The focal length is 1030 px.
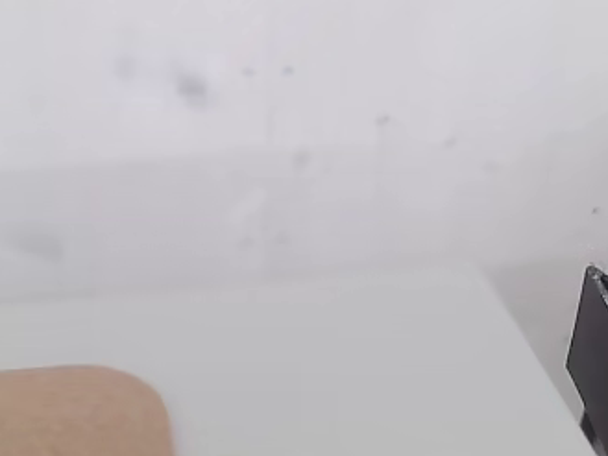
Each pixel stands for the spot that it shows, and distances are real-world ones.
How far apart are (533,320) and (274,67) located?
0.32m

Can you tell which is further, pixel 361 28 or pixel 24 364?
pixel 361 28

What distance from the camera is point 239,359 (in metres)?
0.47

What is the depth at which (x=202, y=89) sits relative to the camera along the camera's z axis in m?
0.65

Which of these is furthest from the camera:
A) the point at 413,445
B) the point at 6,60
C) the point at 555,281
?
the point at 555,281

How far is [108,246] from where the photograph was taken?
2.278ft

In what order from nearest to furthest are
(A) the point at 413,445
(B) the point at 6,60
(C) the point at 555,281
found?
(A) the point at 413,445 → (B) the point at 6,60 → (C) the point at 555,281

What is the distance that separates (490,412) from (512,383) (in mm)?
24

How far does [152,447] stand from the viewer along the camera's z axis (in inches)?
16.45

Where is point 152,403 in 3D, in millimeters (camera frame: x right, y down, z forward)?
(-66, 78, 442)

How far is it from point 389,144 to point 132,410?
32.4 centimetres

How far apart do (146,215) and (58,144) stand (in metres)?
0.08

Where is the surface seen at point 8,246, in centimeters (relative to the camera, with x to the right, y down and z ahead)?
(-20.2, 1.4, 67.9)

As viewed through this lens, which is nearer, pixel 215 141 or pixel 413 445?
pixel 413 445

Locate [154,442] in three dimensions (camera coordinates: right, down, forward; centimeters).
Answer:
(-6.2, 9.1, 42.0)

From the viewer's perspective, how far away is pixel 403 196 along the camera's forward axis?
0.72 meters

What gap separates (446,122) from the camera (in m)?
0.70

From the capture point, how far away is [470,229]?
0.75 m

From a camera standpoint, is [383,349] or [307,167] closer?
[383,349]

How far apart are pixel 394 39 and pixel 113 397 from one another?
0.32 meters

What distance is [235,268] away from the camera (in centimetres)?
72.6

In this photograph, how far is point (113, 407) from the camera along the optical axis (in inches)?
17.27

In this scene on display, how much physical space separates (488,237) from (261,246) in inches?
6.85
